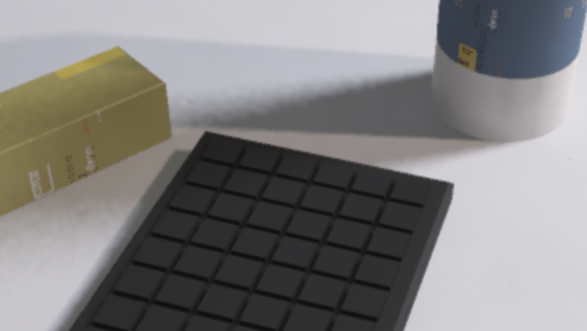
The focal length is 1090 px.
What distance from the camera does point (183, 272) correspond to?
47.4 centimetres

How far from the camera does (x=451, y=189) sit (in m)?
0.521

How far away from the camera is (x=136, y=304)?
45.9 centimetres

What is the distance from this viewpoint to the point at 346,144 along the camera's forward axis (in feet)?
1.871

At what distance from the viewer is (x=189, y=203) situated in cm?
50.8
